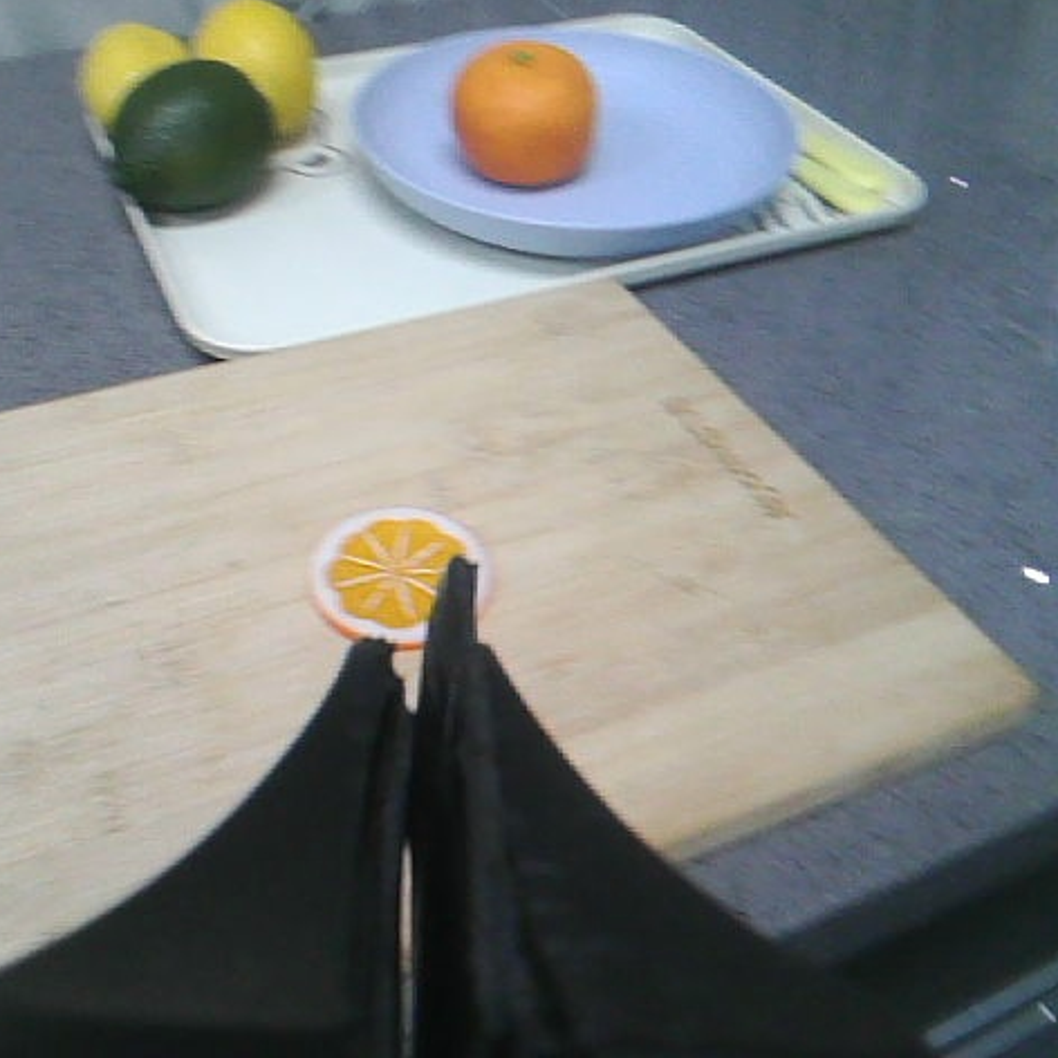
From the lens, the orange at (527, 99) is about 52cm away.
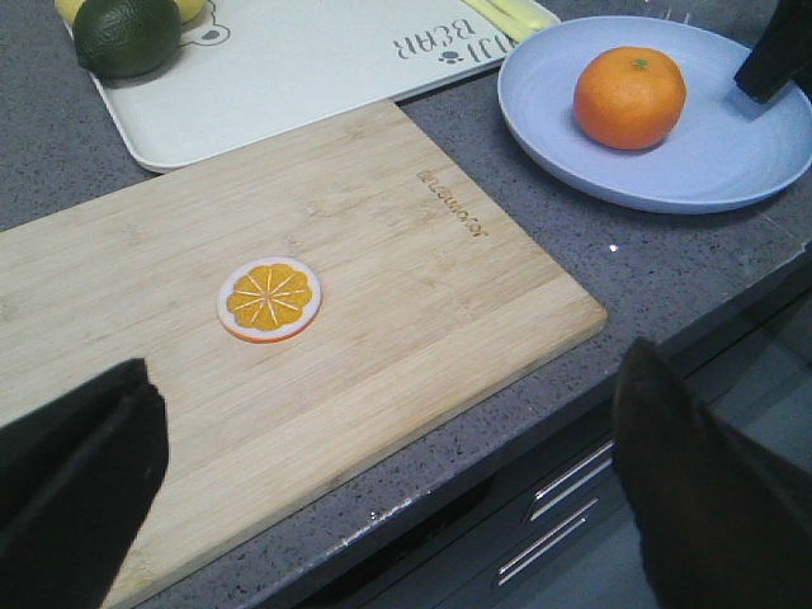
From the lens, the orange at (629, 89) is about 41cm away.
